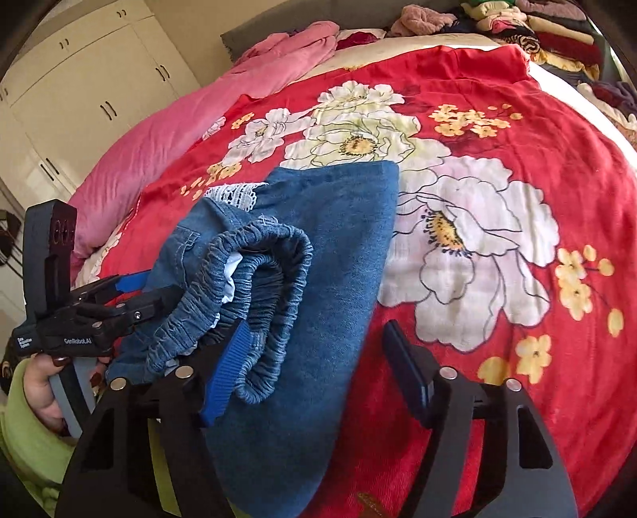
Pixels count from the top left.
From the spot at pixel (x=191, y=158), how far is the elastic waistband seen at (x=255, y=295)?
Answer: 41.9 cm
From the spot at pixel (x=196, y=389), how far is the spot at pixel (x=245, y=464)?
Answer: 7.0 cm
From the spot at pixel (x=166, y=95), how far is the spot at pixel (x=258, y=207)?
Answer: 287.2 cm
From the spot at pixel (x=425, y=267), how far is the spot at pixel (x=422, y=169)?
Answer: 8.9 cm
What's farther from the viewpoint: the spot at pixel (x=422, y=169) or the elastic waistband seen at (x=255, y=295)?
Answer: the spot at pixel (x=422, y=169)
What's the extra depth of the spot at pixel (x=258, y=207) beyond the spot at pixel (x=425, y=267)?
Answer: 5.5 cm
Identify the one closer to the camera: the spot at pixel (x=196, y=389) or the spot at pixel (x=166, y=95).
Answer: the spot at pixel (x=196, y=389)
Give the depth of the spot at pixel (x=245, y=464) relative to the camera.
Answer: 9.3 cm
